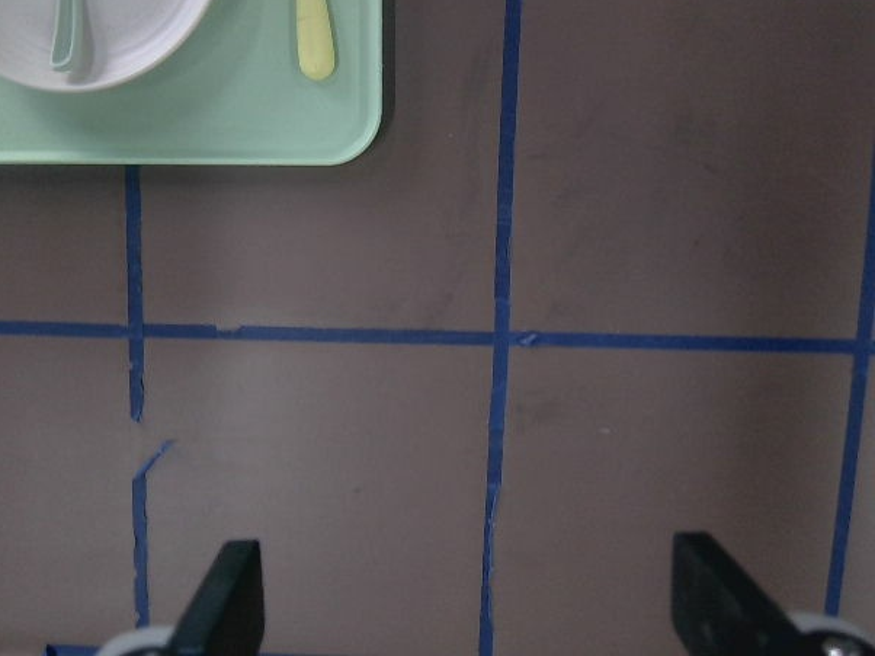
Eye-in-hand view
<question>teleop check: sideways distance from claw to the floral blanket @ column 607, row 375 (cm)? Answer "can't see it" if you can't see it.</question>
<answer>can't see it</answer>
<question>Find a plate and give the pixel. Answer "can't see it" if you can't see it.</question>
<answer>column 135, row 16</answer>
